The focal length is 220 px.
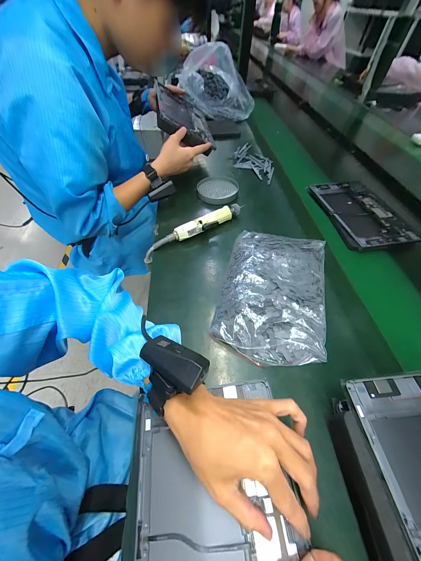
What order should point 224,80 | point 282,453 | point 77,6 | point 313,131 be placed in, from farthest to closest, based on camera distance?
point 313,131 → point 224,80 → point 77,6 → point 282,453

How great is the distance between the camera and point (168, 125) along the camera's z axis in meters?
0.586

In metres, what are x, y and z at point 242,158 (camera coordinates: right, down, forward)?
(0.114, -0.433, 0.780)

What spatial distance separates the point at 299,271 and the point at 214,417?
0.982 feet

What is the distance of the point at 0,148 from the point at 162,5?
0.442m

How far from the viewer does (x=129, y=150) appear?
2.056 ft

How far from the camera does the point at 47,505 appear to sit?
206 millimetres

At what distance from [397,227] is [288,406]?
1.757 ft

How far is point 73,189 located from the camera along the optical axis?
43.8 cm

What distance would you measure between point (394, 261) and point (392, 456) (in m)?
0.445

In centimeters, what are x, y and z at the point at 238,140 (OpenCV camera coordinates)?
(11.1, -56.0, 87.8)

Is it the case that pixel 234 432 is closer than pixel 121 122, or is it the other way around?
pixel 234 432

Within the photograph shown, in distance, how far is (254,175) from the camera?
0.703 meters

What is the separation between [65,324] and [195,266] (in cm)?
27.3

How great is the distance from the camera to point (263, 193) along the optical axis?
0.646 meters

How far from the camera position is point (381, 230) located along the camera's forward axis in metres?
0.522

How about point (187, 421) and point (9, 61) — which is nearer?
point (187, 421)

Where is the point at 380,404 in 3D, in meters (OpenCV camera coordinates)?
(0.198, 0.145, 0.256)

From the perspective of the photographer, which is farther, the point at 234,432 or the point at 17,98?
the point at 17,98

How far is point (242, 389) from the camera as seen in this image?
11.57 inches

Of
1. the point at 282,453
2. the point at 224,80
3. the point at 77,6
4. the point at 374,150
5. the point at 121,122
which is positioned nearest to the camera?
the point at 282,453

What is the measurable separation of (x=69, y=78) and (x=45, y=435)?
1.760 feet

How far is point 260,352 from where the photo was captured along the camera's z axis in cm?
34.8
